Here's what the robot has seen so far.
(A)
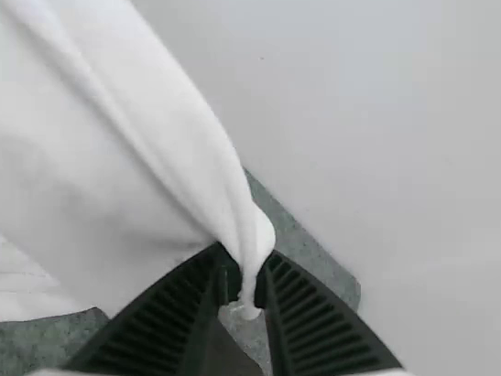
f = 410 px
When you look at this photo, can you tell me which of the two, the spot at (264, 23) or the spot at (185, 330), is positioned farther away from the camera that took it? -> The spot at (264, 23).
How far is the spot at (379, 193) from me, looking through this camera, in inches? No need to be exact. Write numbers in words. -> Twenty-three inches.
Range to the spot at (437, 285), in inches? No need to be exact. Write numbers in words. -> Twenty-three inches.
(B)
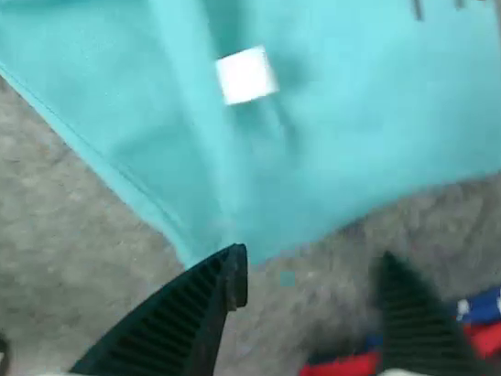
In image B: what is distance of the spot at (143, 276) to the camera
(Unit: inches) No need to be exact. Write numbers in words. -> Eight inches.
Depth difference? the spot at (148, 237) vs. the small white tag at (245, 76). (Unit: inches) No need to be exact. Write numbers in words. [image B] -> One inch.
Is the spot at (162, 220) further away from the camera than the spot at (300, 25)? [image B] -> Yep.
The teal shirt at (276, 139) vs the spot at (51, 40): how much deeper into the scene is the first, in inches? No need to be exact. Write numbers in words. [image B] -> One inch.
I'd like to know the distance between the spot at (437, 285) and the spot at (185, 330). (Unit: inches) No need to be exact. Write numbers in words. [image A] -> Twenty-three inches.
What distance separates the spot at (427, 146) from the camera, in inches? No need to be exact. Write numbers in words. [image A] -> Nineteen inches.
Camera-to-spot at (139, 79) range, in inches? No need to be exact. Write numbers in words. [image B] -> Six inches.
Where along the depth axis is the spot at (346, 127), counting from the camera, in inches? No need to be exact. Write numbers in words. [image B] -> Seven inches.
